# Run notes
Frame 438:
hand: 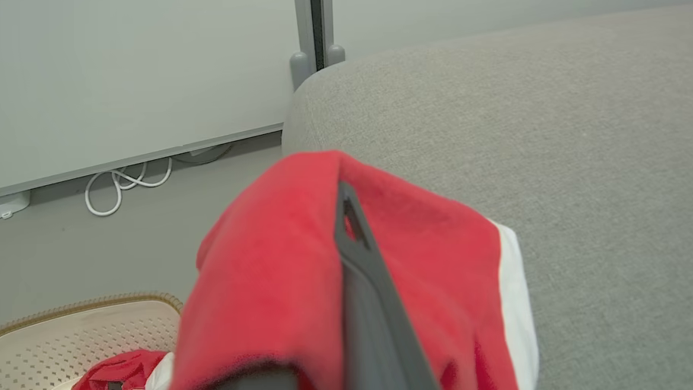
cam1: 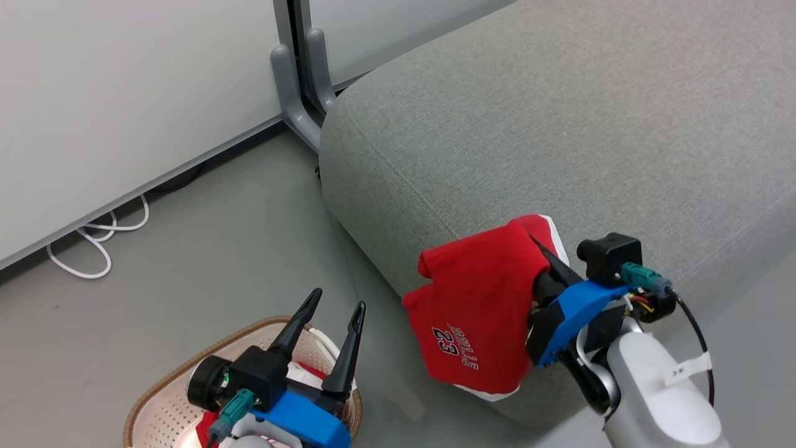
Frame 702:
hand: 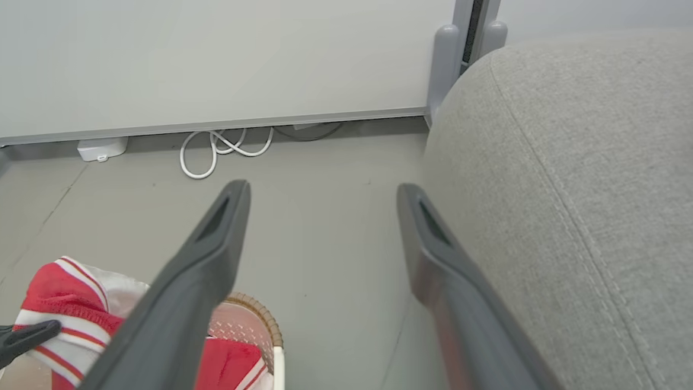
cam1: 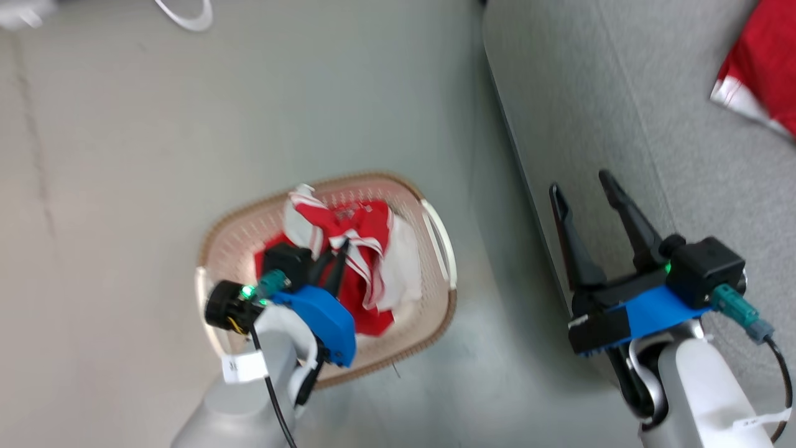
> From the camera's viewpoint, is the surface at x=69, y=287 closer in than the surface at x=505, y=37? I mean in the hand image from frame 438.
Nope.
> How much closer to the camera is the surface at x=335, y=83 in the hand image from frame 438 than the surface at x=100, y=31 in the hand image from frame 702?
0.128 m.
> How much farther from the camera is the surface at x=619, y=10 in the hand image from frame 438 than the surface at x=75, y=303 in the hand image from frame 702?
0.664 m.
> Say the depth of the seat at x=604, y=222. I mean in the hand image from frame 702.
0.202 m.
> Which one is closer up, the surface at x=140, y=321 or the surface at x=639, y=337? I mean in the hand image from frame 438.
The surface at x=639, y=337.
